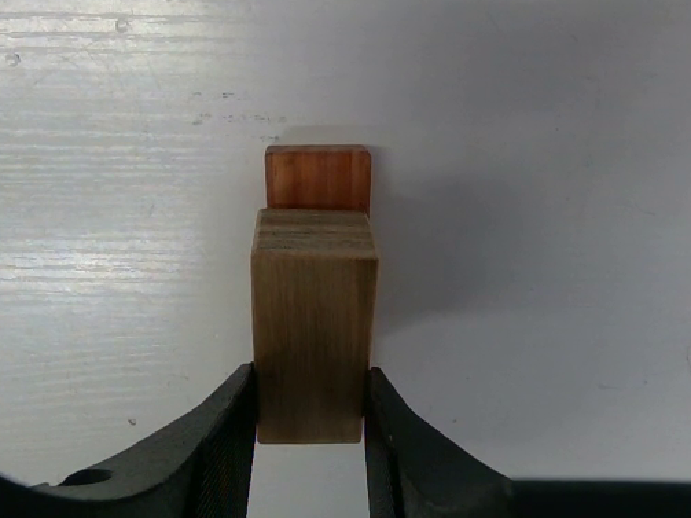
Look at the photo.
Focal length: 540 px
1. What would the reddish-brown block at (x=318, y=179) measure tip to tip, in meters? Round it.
0.03
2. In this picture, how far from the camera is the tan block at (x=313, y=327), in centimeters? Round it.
14
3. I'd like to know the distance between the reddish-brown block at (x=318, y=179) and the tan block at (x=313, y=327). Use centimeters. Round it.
5
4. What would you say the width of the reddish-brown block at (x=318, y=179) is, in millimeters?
18
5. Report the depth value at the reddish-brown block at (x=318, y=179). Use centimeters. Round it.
15
